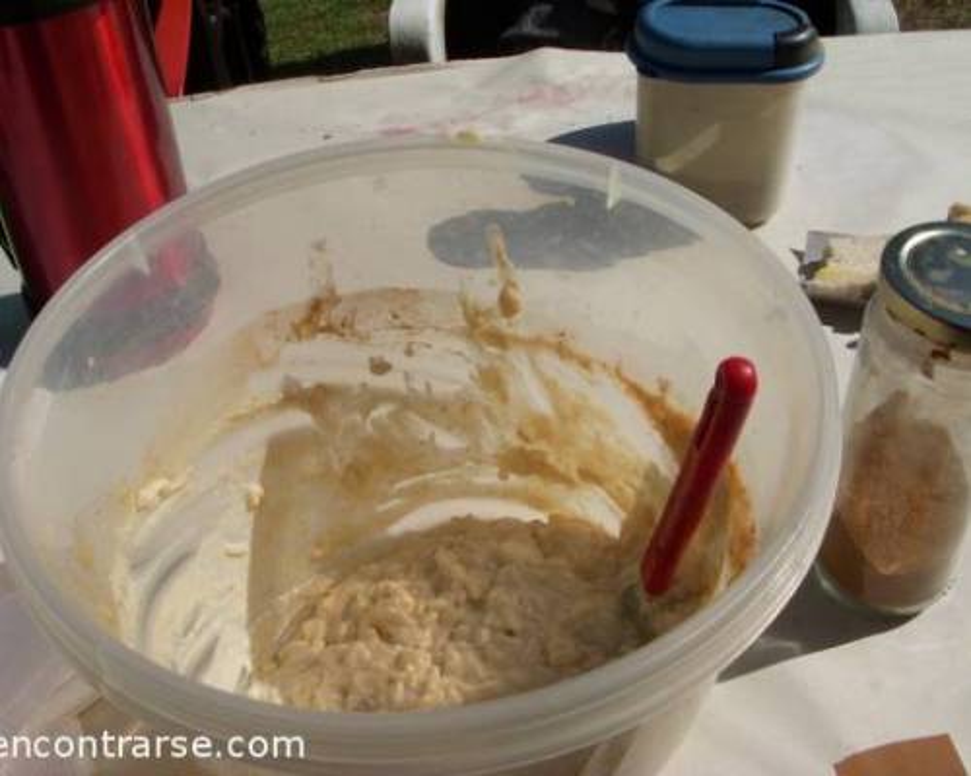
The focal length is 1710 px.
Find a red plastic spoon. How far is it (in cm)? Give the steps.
Pixel: (700, 472)
Edges: (647, 596), (746, 359)
Apparent size = √((746 - 647)² + (596 - 359)²) = 257 px
Real size ≈ 11.0 cm
Distance from the camera = focal length · real size / apparent size = 1710 · 11.0 / 257 = 73.2 cm
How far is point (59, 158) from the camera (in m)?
0.935
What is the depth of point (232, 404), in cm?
91.2
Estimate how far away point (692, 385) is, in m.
0.852
